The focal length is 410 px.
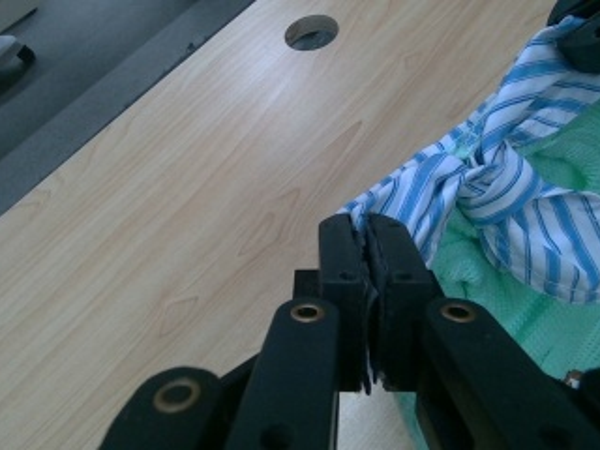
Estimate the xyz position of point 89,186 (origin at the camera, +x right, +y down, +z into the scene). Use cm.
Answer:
(-16.5, -3.0, 32.5)

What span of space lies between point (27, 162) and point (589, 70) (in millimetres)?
1333

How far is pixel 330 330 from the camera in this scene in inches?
2.56

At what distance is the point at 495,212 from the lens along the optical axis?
4.23 inches

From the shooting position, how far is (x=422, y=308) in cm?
7.1

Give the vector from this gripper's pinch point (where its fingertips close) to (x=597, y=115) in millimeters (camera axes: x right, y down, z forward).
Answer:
(90, -46, 25)

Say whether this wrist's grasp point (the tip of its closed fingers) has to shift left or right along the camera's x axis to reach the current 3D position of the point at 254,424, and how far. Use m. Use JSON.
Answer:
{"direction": "left", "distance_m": 0.020}

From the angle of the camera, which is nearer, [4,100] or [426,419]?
[426,419]

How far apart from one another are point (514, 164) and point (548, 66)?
47 millimetres

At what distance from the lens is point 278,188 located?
0.286 meters

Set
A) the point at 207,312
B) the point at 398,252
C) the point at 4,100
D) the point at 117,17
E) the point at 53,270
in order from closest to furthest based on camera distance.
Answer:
the point at 398,252 → the point at 207,312 → the point at 53,270 → the point at 4,100 → the point at 117,17

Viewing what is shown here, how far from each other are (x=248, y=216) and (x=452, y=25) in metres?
0.232

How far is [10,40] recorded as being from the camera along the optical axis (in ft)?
4.298

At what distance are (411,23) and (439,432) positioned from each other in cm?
35.0

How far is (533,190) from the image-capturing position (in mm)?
103

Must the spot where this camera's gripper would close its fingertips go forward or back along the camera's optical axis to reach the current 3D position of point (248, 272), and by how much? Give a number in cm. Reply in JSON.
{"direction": "forward", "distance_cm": 14.7}

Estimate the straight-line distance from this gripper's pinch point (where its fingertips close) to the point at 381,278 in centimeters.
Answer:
3.7

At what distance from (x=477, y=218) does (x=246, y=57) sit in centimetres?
30.5

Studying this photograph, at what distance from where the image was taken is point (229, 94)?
0.342 metres

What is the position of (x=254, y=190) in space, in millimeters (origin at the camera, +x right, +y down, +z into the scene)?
(-32, -25, 290)

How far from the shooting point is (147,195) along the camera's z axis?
0.308m

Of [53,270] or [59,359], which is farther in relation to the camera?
[53,270]

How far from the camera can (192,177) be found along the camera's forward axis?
0.307m

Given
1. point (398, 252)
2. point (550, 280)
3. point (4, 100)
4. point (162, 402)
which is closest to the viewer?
point (162, 402)

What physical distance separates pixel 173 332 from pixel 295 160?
0.465 feet

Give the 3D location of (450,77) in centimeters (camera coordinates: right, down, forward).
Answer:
(11.4, -11.1, 30.2)

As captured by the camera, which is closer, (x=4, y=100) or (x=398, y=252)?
(x=398, y=252)
